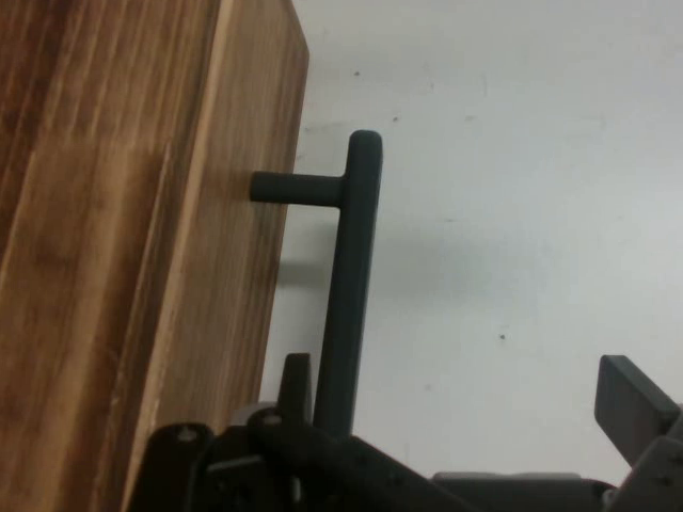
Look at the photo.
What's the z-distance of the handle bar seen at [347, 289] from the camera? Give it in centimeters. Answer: The handle bar seen at [347, 289] sits about 25.6 cm away.
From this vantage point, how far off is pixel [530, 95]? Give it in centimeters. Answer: I'd say 34.6 cm.
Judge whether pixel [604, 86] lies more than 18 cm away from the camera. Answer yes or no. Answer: yes
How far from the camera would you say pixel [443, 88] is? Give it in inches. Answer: Somewhere near 14.0 in.
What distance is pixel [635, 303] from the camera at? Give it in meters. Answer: Around 0.309 m.
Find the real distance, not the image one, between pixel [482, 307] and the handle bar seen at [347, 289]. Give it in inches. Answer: They're about 3.7 in apart.
